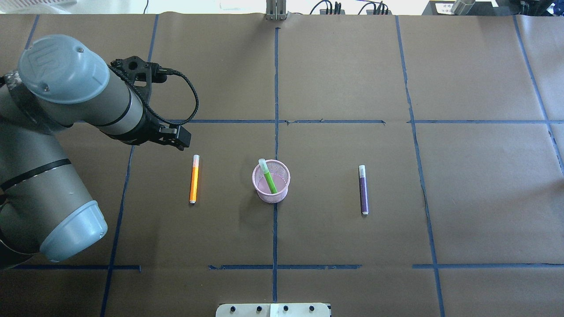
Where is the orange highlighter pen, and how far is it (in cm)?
(193, 196), 80.9 cm
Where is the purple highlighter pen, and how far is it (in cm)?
(362, 171), 83.9 cm
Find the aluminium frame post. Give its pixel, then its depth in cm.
(276, 9), 99.3 cm
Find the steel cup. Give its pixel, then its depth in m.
(460, 7), 1.076 m
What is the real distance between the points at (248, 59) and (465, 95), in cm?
67.7
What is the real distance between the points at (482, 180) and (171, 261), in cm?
84.3
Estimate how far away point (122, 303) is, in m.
0.722
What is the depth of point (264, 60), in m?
0.974
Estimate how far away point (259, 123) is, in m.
0.894
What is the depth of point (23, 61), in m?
0.326
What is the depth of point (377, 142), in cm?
87.7
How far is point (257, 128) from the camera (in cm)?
89.0
